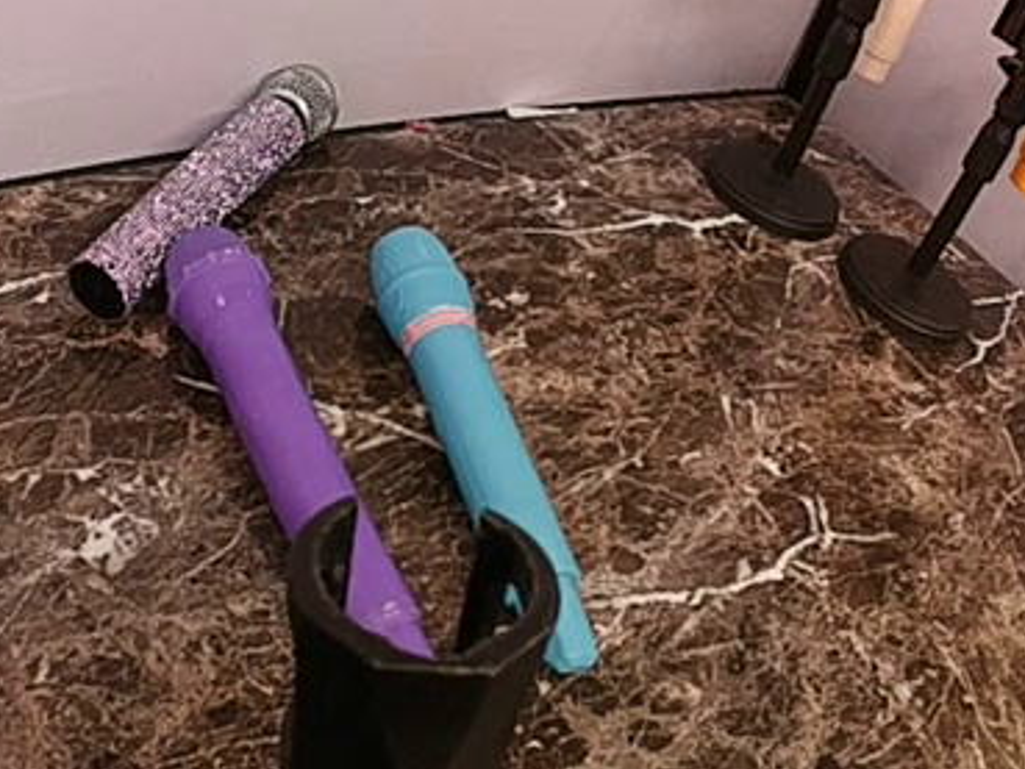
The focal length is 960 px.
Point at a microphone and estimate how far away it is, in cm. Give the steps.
Position in the image: (423, 290)
Endpoints: (453, 468), (521, 437)
Size in the image = sqrt((521 - 453)**2 + (468 - 437)**2) = 75 px
Physical size ~ 3.2 cm
Depth = focal length * physical size / size in the image = 960 * 3.2 / 75 = 41.0 cm
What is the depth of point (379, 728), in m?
0.114
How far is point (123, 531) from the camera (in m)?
0.357
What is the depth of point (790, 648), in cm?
38.6
